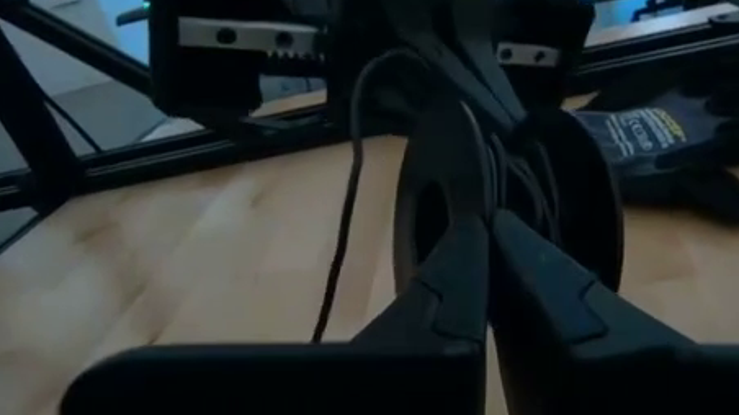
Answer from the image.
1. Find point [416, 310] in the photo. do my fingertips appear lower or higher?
Higher
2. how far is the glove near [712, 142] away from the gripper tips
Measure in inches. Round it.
Around 10 inches
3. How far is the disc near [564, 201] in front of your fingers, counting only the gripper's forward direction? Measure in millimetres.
Around 33 millimetres
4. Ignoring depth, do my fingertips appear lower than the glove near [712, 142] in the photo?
Yes
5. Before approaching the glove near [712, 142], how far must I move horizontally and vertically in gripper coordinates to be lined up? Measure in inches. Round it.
Right by 6 inches / down by 2 inches
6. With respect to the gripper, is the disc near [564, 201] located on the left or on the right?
Right
